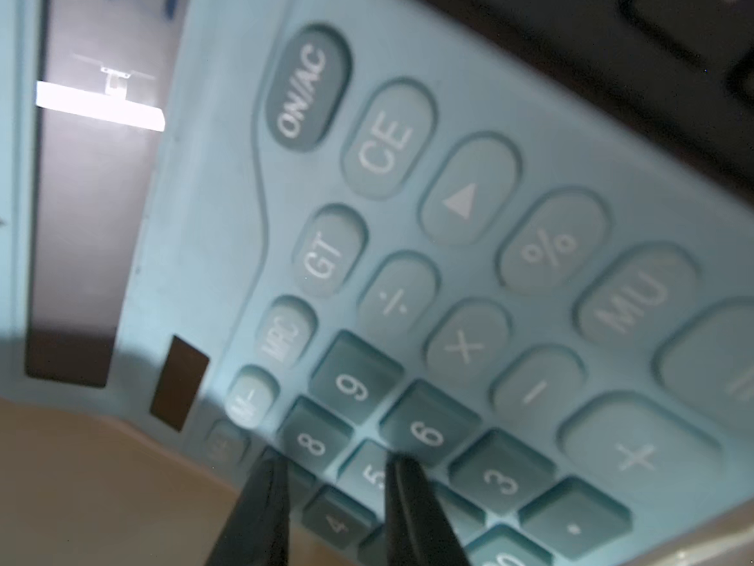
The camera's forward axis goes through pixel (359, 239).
Input: Locate the light blue calculator relative to the gripper fingertips. Express the answer as x, y, z in millimeters on the camera axes x right, y down, z forward.
Output: [11, -48, -27]
